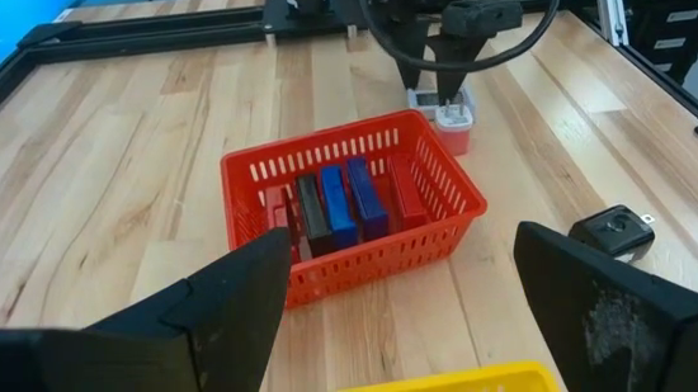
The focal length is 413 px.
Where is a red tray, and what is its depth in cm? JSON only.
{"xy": [341, 272], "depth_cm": 24.7}
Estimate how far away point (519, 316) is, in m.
0.255
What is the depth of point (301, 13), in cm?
54.4
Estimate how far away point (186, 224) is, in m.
0.323
